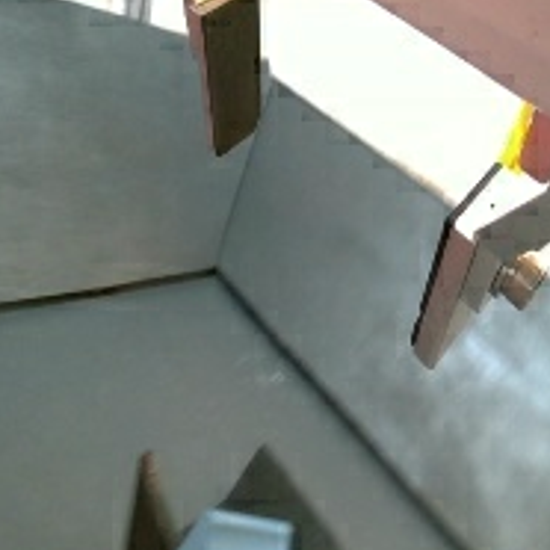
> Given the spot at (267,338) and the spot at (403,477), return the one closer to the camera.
spot at (403,477)
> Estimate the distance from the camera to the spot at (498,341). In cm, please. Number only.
40.5
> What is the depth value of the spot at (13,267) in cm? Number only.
38.2
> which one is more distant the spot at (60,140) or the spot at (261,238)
spot at (261,238)
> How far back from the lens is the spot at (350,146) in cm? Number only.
54.1
